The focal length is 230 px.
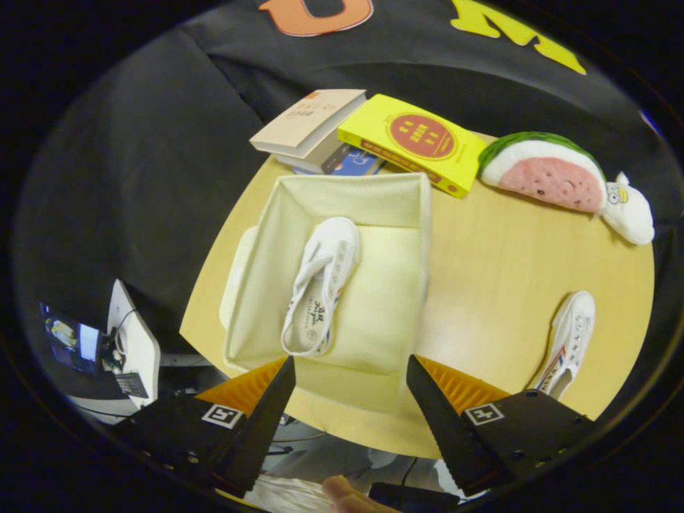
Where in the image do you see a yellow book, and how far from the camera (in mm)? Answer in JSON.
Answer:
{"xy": [417, 142], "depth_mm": 351}

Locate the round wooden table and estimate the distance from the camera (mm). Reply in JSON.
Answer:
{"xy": [506, 278], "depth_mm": 299}

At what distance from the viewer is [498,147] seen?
28.9 cm

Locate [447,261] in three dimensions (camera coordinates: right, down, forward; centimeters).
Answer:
(16.9, 0.9, 34.2)

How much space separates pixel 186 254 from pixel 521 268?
1026mm

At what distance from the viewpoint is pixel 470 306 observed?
303 mm

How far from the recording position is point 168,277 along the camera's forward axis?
28.20 inches

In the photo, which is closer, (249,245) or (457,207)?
(457,207)

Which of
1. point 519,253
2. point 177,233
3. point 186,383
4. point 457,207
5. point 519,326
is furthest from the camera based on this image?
point 186,383

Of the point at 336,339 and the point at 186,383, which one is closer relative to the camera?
the point at 336,339

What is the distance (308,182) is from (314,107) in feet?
1.089

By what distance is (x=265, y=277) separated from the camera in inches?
11.18

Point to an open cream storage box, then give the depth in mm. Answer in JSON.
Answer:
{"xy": [264, 235], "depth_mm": 276}

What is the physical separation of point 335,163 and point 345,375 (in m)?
0.416

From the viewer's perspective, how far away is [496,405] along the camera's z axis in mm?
56

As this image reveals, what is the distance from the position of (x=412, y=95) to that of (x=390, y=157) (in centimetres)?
32.8

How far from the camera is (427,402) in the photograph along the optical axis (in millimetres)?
91

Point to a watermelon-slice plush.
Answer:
(553, 174)

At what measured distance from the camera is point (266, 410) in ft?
0.255

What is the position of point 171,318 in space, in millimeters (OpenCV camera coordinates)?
(-763, 307, 765)

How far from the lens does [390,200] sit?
28.0 centimetres
